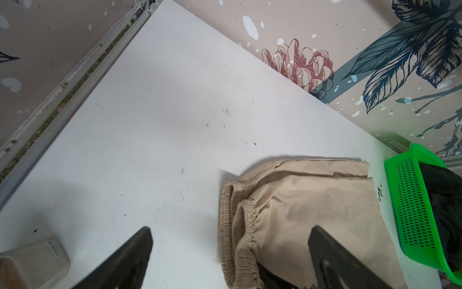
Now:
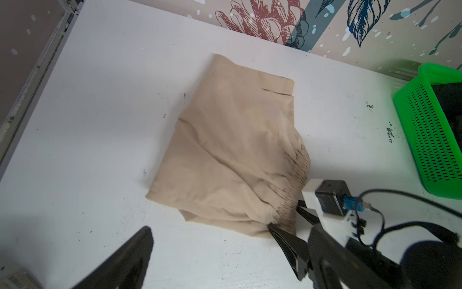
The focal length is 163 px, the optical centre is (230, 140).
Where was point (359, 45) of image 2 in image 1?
[367, 112]
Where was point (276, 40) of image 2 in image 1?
[303, 87]
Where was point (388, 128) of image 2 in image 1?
[379, 188]
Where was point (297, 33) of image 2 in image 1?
[322, 87]
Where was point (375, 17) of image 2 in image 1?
[385, 96]
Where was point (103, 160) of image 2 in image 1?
[148, 149]
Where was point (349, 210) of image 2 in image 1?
moved
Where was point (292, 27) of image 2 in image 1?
[320, 81]
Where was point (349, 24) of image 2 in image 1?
[364, 94]
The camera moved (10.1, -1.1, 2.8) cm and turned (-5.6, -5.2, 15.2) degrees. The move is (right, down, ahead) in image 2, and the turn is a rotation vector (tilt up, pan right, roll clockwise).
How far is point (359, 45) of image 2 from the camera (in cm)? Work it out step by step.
Match in image 1: (367, 112)
Lens distortion: small, but non-square pixels can throw off triangulation
Estimated depth ~ 49.4 cm
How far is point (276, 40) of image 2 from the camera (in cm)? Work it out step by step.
Match in image 1: (303, 87)
Lens distortion: small, but non-square pixels can throw off triangulation
Estimated depth ~ 48.4 cm
